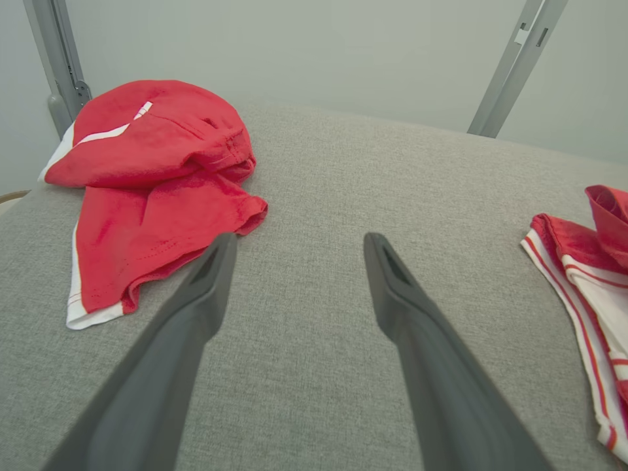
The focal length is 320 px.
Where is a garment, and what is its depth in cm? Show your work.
Pixel: (154, 149)
Edge pixels: (81, 212), (254, 167)
Size in pixels = √((254 - 81)² + (212 - 167)²) = 179 px
True size ≈ 13.7 cm
Distance from the camera = focal length · true size / size in pixels = 320 · 13.7 / 179 = 24.5 cm
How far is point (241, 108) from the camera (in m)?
0.44
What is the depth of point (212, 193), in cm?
24.1
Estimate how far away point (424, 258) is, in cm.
24.1
